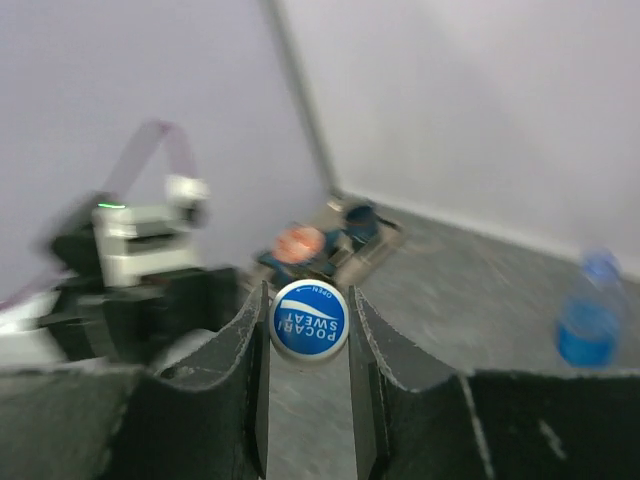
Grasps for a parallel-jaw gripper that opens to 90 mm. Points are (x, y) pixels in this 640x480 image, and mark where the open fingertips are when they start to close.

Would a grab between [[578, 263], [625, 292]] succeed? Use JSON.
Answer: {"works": true}

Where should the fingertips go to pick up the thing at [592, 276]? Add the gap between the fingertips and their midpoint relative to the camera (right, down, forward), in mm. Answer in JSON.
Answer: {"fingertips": [[573, 286], [626, 278]], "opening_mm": 55, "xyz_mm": [326, 48, 448]}

